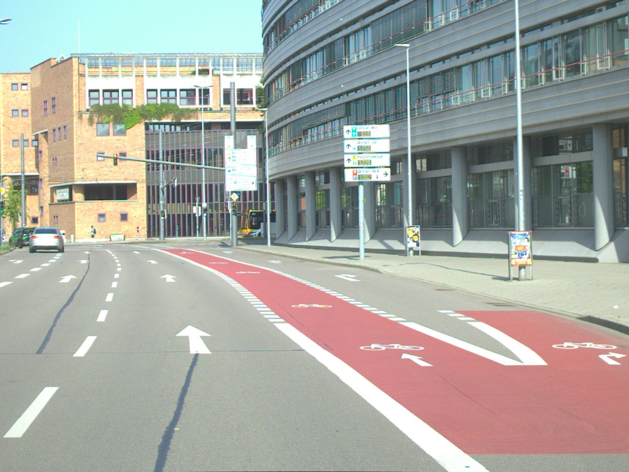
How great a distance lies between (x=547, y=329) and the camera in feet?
66.3

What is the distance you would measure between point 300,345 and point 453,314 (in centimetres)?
647

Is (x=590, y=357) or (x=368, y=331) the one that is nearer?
(x=590, y=357)

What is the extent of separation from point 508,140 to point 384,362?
36.6 metres

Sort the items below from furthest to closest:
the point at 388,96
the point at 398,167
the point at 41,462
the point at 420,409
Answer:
the point at 388,96
the point at 398,167
the point at 420,409
the point at 41,462

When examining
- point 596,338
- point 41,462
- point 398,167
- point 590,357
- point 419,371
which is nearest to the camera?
point 41,462

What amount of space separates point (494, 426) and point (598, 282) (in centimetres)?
2188

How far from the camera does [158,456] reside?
8.91 meters

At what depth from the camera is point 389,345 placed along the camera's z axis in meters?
17.4

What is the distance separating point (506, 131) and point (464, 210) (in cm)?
590

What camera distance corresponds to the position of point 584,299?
26812mm

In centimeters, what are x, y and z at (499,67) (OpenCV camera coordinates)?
(671, -610, 4907)

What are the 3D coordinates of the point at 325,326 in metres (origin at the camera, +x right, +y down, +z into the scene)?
(0.16, 1.38, 20.71)

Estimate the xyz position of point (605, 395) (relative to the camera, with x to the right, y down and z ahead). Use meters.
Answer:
(2.65, 1.44, 12.31)

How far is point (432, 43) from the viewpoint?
55.4 meters

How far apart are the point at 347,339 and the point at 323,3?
55.6 m

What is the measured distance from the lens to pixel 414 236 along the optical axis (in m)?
60.3

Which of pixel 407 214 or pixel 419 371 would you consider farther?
pixel 407 214

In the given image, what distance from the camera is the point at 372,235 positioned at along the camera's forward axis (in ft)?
218

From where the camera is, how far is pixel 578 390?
12.7 meters

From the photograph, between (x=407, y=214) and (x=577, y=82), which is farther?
(x=407, y=214)

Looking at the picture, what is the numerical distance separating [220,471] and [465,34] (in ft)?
148

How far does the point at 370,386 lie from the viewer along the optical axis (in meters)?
12.9
